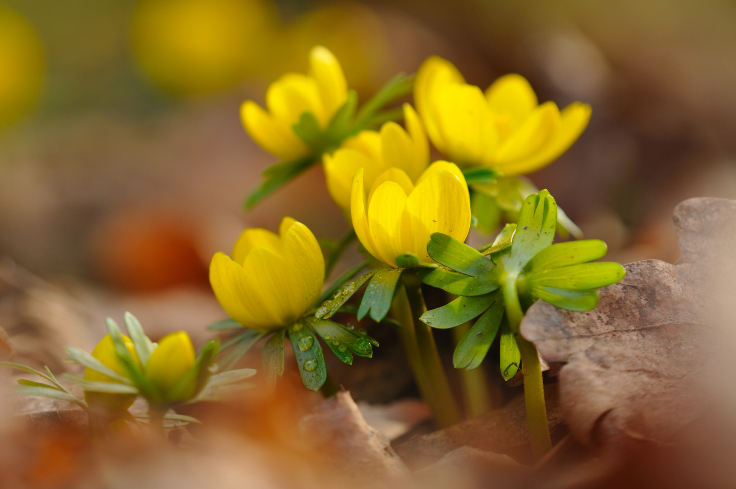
* **the yellow flower located at <494, 121> maximum length (centimeters):** 4
* **est. length of the green leaf located at <575, 276> (centimeters):** 2
* **the green leaf located at <575, 276> depth value (centimeters):** 10
